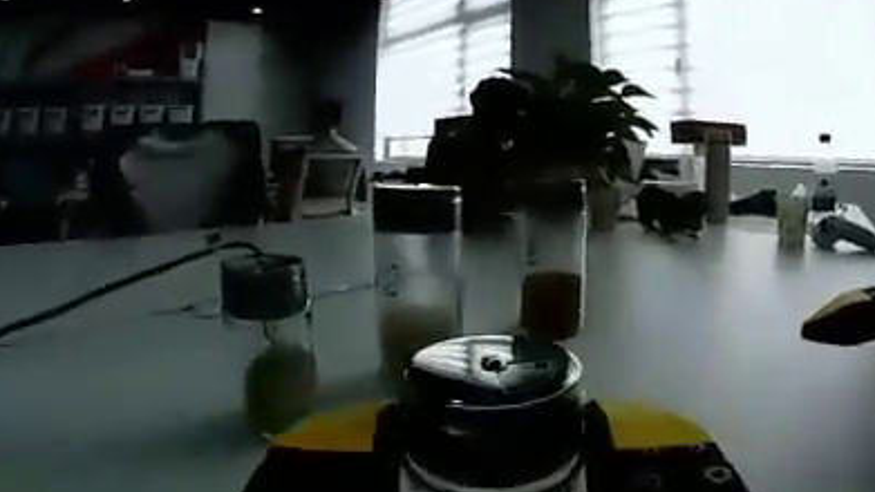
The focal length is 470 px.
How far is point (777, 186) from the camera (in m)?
1.989
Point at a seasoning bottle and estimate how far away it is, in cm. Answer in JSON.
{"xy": [415, 218], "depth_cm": 25.4}
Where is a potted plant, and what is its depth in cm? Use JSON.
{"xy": [567, 121], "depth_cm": 91.6}
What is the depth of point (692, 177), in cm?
182.6
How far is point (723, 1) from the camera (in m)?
2.131
